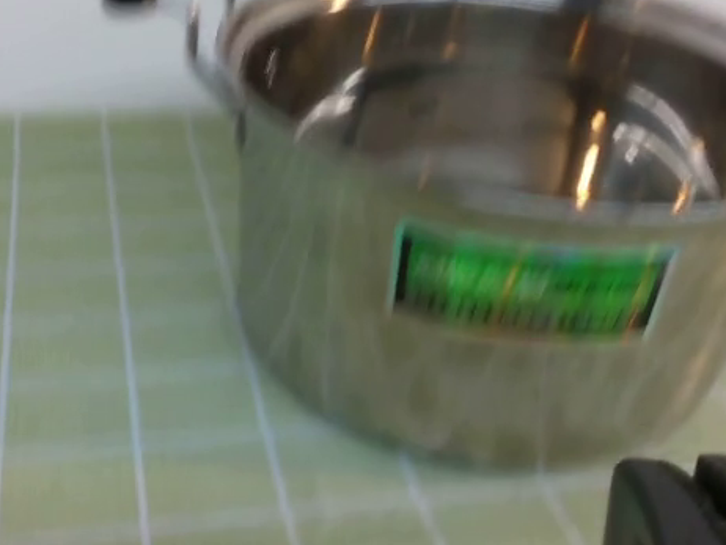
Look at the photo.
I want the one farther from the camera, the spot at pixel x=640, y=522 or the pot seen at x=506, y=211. pot seen at x=506, y=211
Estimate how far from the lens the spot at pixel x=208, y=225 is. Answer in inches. 20.3
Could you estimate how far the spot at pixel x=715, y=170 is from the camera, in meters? 0.440
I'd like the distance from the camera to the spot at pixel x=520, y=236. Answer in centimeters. 29.7
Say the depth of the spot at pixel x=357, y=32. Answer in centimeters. 47.2
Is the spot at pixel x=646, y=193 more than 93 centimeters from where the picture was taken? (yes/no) No.
